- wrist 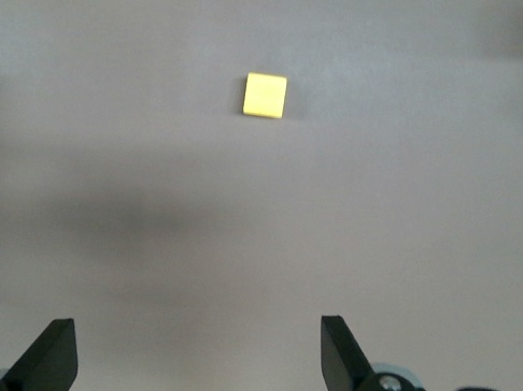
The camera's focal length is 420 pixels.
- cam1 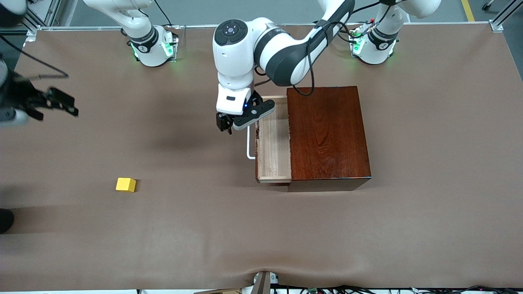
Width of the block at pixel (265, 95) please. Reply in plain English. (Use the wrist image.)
Probably around 5.3cm.
